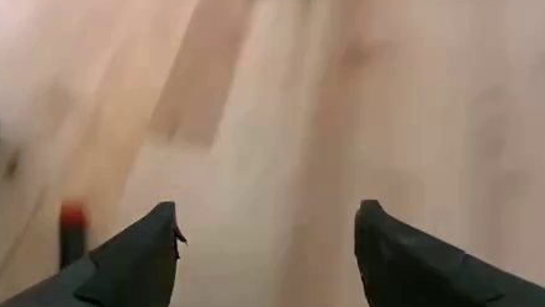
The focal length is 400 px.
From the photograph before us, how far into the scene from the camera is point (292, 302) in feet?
0.714

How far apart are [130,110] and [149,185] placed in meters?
0.057

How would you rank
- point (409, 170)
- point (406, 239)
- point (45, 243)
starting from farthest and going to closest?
point (409, 170), point (45, 243), point (406, 239)

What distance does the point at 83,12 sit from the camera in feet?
0.961

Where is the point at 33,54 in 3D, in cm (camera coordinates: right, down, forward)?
(-17.1, -7.1, 26.9)

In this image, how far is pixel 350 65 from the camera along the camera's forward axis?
0.302 metres

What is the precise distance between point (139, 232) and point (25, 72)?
0.241 m

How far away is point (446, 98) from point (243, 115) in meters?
0.148

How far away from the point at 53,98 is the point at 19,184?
0.064 meters

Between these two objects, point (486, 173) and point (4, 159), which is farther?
point (486, 173)

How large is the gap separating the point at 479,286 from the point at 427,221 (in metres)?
0.195

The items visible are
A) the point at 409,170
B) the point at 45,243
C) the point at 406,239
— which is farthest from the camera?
the point at 409,170

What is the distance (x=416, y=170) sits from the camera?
26.7cm

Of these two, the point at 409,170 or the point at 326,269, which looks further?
the point at 409,170

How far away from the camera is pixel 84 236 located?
0.210 m

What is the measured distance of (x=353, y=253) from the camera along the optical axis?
236 millimetres

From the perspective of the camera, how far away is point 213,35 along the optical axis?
299 millimetres

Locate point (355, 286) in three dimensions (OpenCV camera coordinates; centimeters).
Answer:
(4.6, 7.4, 22.7)

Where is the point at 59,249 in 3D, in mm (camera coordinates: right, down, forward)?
(-119, 54, 211)

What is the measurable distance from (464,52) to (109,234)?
290 mm

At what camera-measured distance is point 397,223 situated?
0.094m

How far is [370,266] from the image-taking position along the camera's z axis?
9.6 cm

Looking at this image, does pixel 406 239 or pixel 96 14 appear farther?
pixel 96 14
